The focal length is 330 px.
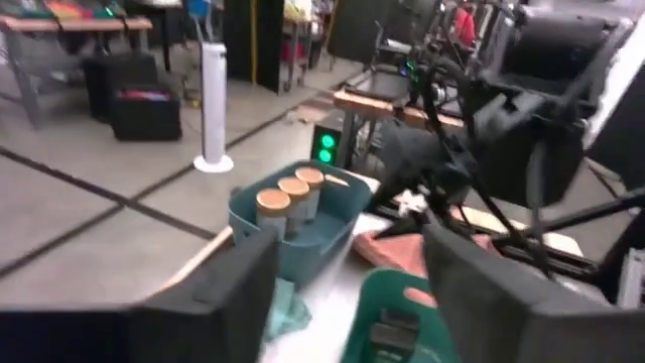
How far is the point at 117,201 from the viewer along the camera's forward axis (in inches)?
82.25

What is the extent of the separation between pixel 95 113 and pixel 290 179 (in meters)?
3.223

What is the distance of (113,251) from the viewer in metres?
1.716

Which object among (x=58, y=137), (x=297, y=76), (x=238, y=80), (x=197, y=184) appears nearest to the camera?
(x=197, y=184)

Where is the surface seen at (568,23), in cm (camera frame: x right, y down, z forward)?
(18.6, -12.2, 24.5)

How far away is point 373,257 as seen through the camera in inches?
24.06

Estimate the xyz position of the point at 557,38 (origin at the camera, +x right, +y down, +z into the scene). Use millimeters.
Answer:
(179, -112, 248)

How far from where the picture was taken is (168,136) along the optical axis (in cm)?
291.6

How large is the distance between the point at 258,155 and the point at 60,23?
6.083ft

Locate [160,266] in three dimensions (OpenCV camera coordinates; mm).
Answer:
(-843, 424, 1670)

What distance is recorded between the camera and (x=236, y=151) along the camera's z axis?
2.946m

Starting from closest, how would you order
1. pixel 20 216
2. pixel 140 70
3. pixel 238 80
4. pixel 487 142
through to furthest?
pixel 487 142 → pixel 20 216 → pixel 140 70 → pixel 238 80

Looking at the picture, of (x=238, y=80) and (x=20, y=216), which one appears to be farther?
(x=238, y=80)

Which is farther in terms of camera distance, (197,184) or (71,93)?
(71,93)

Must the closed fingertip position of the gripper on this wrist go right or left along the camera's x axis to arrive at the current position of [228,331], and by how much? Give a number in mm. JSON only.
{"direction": "left", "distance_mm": 29}

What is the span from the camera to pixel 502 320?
0.067 metres

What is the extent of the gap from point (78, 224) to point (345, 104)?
1665 mm

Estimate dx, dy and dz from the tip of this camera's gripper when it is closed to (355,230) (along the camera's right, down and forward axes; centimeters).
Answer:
(5.9, 8.4, 62.5)

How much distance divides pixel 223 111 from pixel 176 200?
71.8 cm

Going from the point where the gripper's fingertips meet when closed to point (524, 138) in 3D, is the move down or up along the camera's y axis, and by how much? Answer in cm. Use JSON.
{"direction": "up", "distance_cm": 5.3}

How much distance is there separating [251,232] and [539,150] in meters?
0.414

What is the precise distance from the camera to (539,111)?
0.228 m

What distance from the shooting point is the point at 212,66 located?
216.1 cm

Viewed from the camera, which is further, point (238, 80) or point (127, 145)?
point (238, 80)

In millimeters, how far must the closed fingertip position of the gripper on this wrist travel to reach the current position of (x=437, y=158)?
209

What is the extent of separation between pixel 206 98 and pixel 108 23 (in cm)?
163.1

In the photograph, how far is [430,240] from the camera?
101 millimetres
